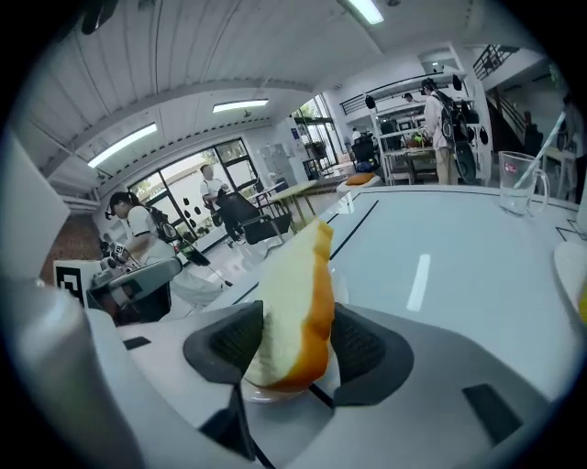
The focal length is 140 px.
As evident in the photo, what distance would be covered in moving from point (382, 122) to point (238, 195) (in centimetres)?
291.8

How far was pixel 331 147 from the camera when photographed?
182.60 inches

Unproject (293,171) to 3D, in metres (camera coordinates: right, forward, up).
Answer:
(-0.073, 4.444, 2.195)

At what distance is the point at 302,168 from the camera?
4618 mm

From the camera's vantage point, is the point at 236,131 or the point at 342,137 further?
the point at 342,137

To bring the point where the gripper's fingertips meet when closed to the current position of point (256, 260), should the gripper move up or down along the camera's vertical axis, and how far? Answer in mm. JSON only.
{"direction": "down", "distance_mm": 322}

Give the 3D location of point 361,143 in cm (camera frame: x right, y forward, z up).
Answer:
(151.1, 265.9, 214.3)

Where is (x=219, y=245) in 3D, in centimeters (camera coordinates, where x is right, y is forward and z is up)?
(-208.1, 348.3, -26.6)

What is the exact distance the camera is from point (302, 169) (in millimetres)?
4612

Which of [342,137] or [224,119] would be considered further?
[342,137]

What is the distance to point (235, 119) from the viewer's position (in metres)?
2.97

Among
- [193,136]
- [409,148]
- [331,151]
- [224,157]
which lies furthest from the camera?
[331,151]

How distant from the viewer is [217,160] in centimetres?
346.9

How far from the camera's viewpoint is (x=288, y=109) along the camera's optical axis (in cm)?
322.6

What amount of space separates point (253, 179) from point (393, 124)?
4111mm

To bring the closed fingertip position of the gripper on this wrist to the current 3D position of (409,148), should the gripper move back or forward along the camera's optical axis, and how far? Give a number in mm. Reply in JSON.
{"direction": "forward", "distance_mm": 1556}

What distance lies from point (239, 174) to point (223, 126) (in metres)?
1.52

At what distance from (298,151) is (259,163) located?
4.881 ft

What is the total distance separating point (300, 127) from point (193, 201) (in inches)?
165.60

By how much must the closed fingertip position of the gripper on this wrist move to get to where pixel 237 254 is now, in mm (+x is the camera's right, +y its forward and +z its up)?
(-1135, 2438, -296)

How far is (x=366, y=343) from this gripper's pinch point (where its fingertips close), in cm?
6.6

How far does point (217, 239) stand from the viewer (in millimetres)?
3566

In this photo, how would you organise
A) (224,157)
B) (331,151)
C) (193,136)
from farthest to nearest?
(331,151)
(224,157)
(193,136)

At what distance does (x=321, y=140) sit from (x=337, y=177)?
6.117 ft

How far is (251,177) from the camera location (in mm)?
4293

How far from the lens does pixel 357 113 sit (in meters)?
4.06

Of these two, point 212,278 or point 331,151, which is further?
point 331,151
